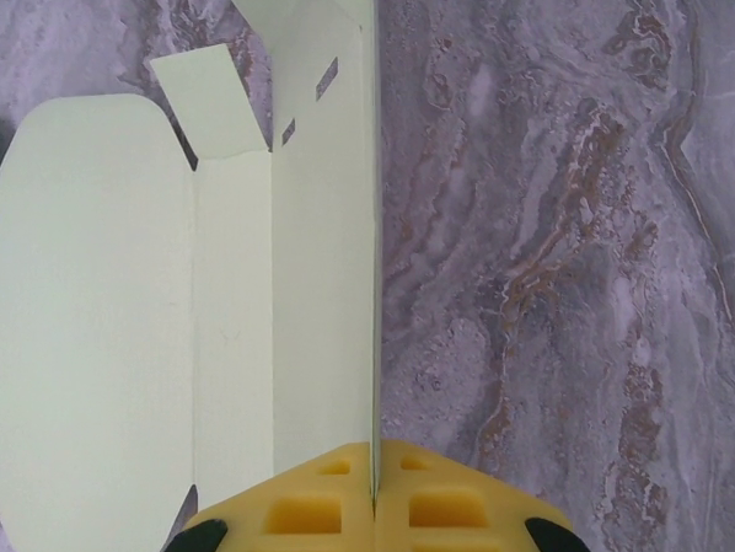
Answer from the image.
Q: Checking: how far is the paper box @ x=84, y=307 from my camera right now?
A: Measured from the camera, the paper box @ x=84, y=307 is 21.0cm away.
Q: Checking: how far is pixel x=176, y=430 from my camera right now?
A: Measured from the camera, pixel x=176, y=430 is 20.5cm away.
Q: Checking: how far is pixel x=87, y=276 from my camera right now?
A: Measured from the camera, pixel x=87, y=276 is 20.8cm away.
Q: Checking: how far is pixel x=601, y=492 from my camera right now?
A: Measured from the camera, pixel x=601, y=492 is 28.1cm away.
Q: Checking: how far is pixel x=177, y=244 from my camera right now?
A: Measured from the camera, pixel x=177, y=244 is 20.1cm away.
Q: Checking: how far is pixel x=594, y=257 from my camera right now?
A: Measured from the camera, pixel x=594, y=257 is 29.2cm away.
